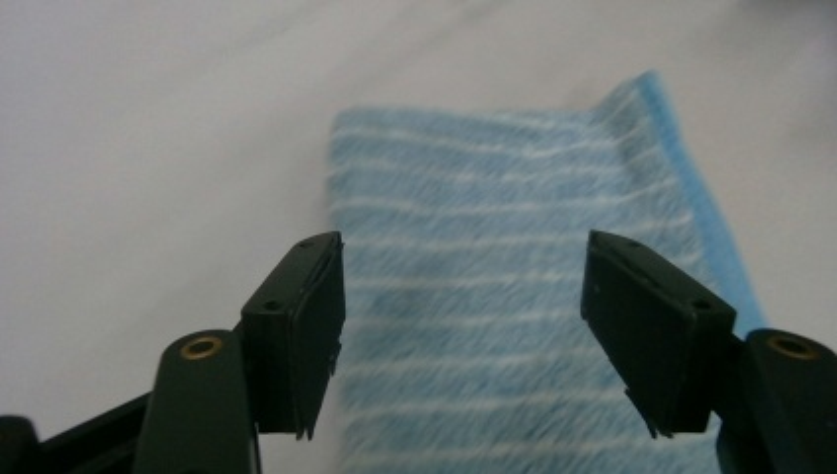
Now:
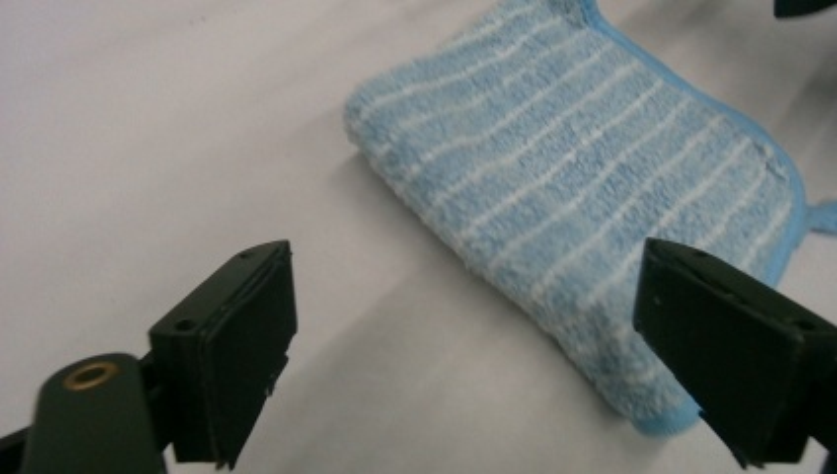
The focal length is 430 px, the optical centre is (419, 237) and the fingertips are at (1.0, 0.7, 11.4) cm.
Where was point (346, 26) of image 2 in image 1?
[399, 44]
